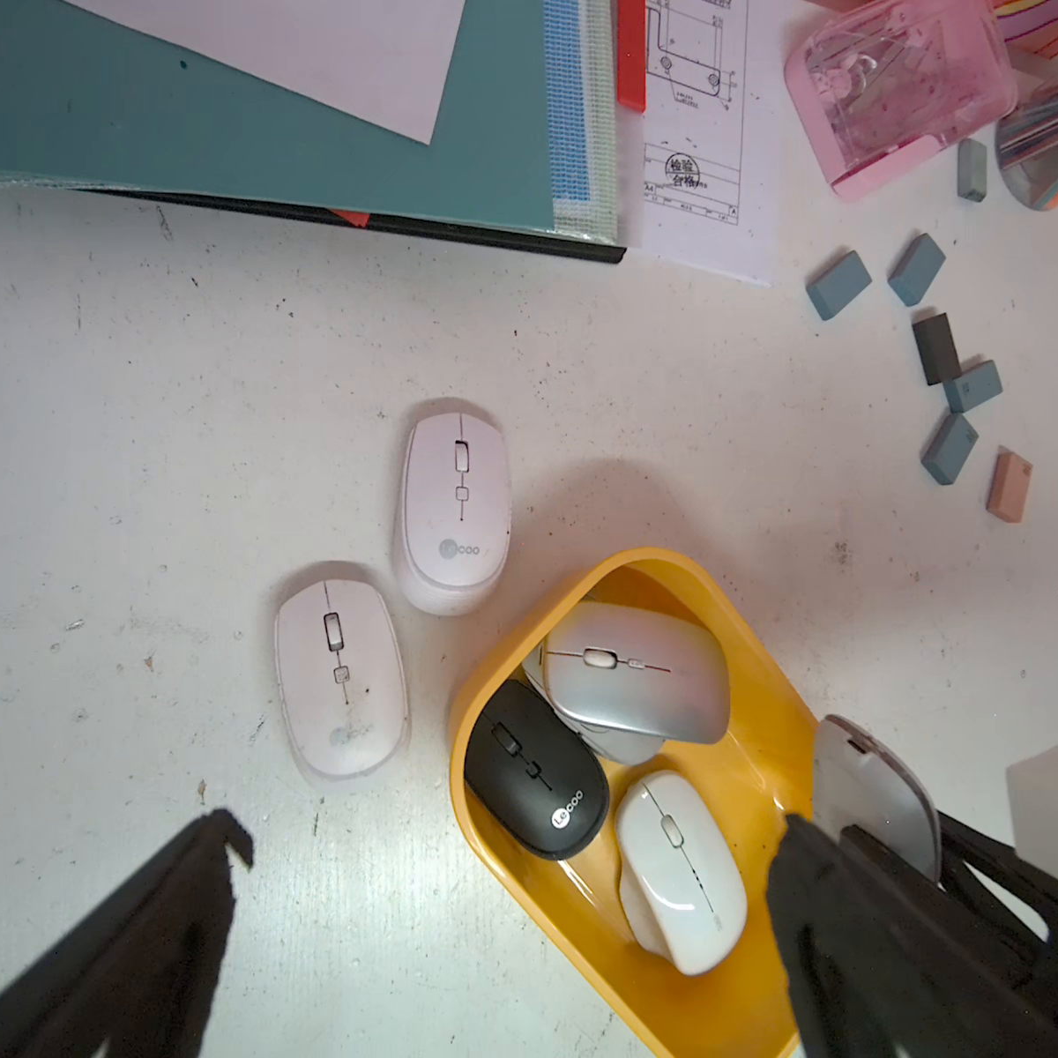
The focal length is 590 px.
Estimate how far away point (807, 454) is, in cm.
39.9
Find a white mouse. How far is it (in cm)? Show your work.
Location: (681, 883)
Edge pixels: (620, 895), (730, 853)
Size in pixels = √((730 − 620)² + (895 − 853)²) = 118 px
True size ≈ 6.6 cm
Distance = focal length × true size / size in pixels = 590 × 6.6 / 118 = 33.0 cm
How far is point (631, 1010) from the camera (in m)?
0.273
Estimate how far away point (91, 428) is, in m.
0.277
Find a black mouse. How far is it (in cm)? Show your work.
Location: (534, 773)
Edge pixels: (492, 814), (576, 735)
Size in pixels = √((576 − 492)² + (814 − 735)²) = 115 px
True size ≈ 5.7 cm
Distance = focal length × true size / size in pixels = 590 × 5.7 / 115 = 29.2 cm
